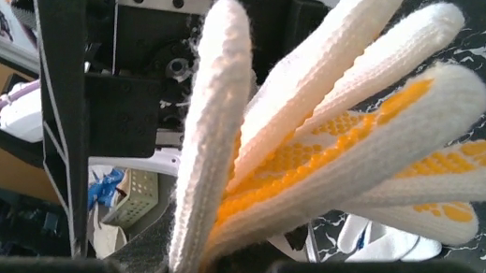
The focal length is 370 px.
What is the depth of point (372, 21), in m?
0.075
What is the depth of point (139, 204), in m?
0.849
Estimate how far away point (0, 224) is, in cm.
252.7
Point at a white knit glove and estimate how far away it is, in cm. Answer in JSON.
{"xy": [231, 214], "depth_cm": 7.5}
